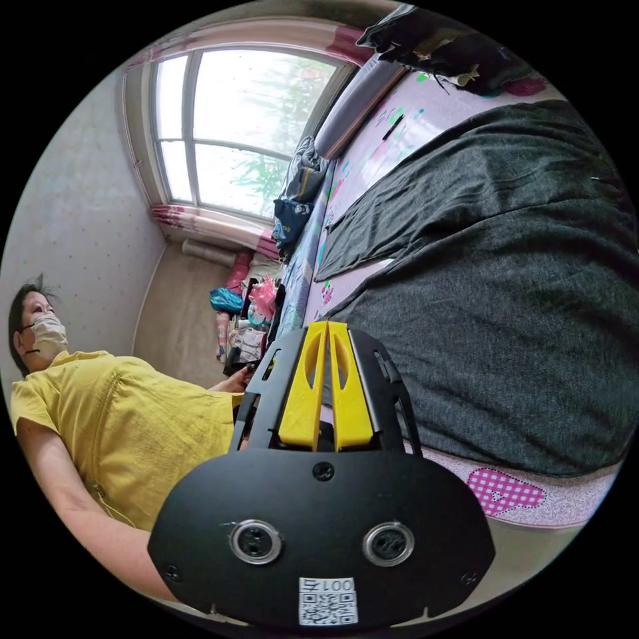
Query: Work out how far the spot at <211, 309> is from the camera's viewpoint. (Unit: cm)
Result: 291 centimeters
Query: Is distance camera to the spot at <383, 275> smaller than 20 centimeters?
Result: No
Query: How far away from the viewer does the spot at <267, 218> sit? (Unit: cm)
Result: 255 centimeters
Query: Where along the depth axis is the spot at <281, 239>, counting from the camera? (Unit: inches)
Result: 57 inches
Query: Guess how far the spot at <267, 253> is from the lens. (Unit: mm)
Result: 2609 millimeters
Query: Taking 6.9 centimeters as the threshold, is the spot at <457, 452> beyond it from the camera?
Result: Yes
